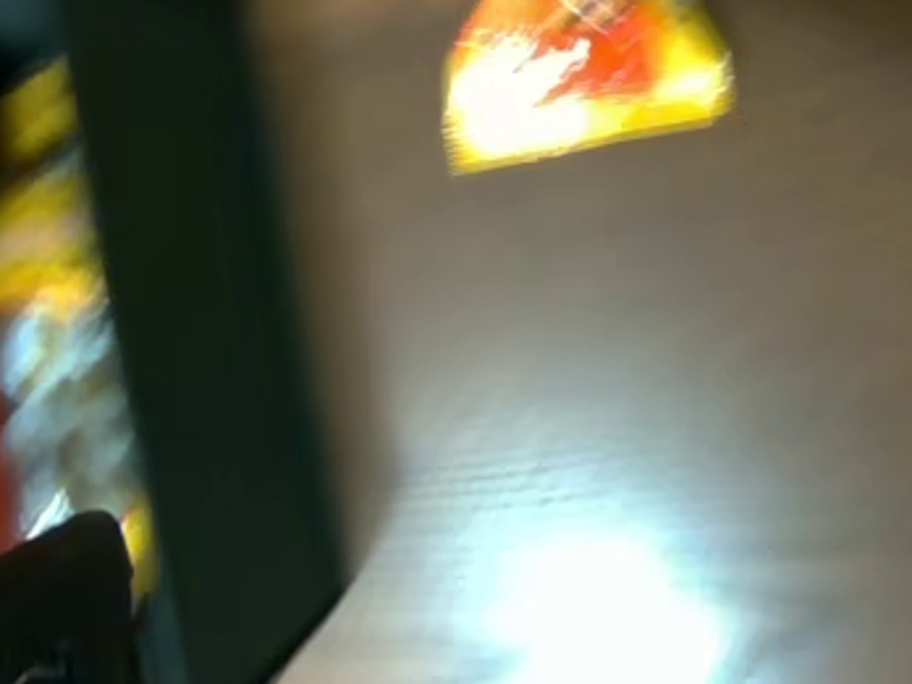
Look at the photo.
Prompt: tool tip to the yellow packet @ (585, 66), distance please
Use meters.
Response: 0.133 metres

